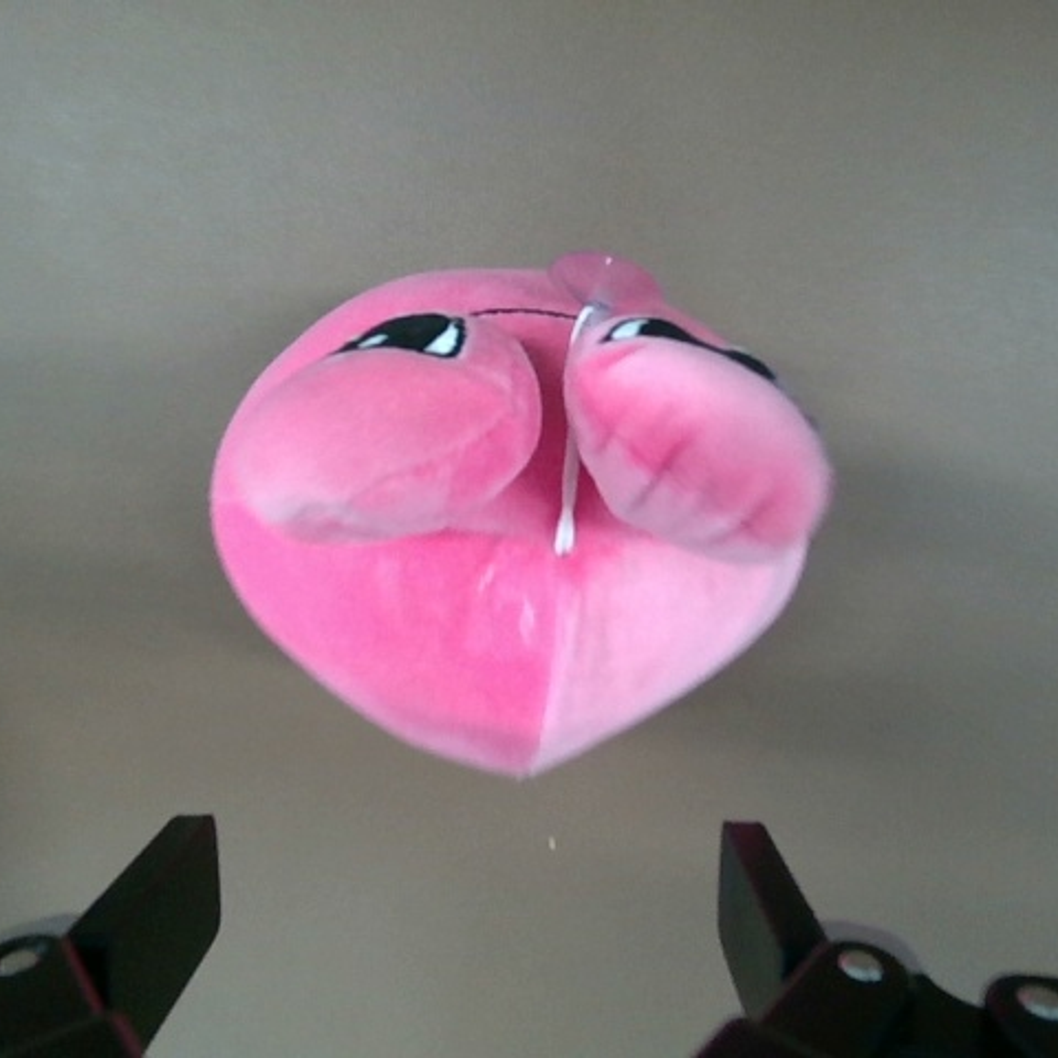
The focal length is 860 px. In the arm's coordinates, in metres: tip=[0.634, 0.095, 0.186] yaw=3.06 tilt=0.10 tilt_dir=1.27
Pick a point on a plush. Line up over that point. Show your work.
Plush: pixel (560, 530)
Spot straight below the gripper: (494, 722)
Gap right in the image ≈ 0.017 m
Gap up in the image ≈ 0.054 m
Image right, in the arm's axes = (cos(yaw), sin(yaw)) = (cos(3.06), sin(3.06)) = (-0.997, 0.082)
Image up, in the arm's axes = (-sin(yaw), cos(yaw)) = (-0.082, -0.997)
Move = gap right · image right + gap up · image up = 0.017 · (-0.997, 0.082) + 0.054 · (-0.082, -0.997) = (-0.021, -0.052) m
New position = tip + move = (0.634, 0.095) + (-0.021, -0.052) = (0.613, 0.043) m
Distance to move = √((-0.021)² + (-0.052)²) = 0.056 m
Already lined up (within 0.02 m)? 0.056 ≥ 0.02, so no
